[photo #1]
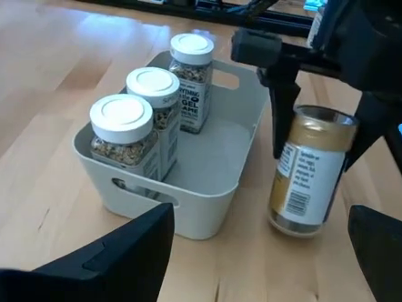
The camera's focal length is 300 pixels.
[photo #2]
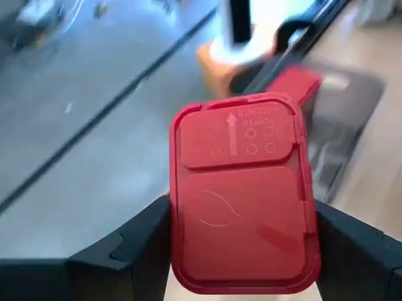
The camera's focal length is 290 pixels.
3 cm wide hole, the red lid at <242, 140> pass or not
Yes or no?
no
